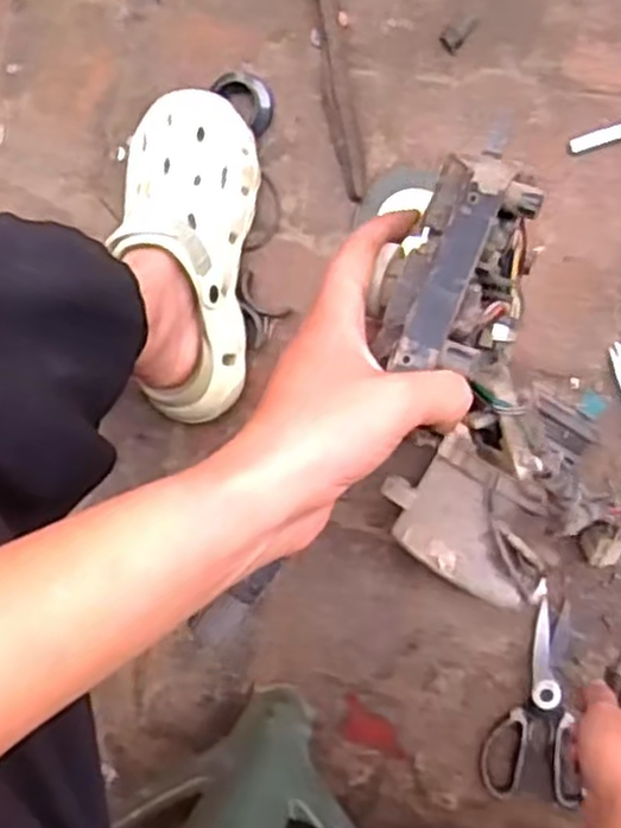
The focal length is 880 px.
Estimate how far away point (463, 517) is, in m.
0.652
